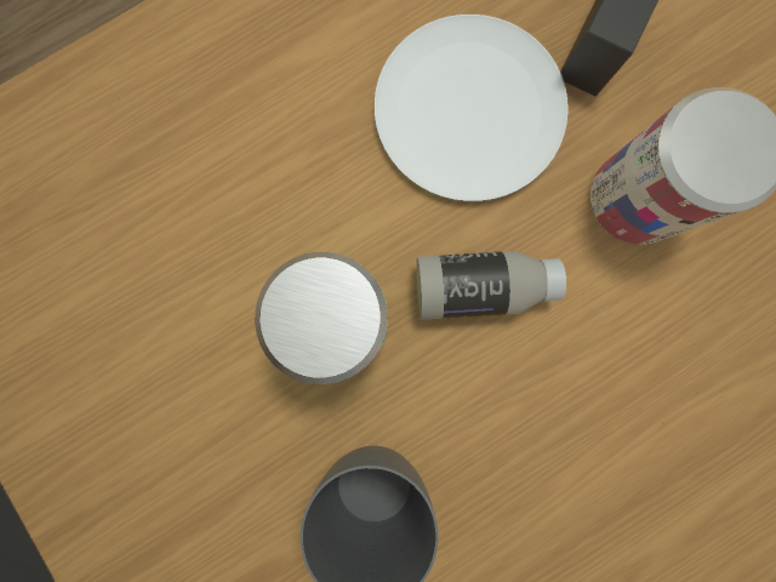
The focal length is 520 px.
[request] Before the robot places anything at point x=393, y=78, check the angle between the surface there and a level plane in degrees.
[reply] 22°
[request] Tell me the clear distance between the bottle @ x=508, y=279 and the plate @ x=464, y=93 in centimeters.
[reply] 4 cm
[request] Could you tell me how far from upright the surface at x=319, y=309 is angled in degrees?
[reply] 90°
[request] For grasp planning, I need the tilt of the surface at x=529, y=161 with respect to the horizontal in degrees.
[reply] 20°
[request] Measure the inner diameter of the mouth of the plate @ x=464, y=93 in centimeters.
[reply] 15 cm
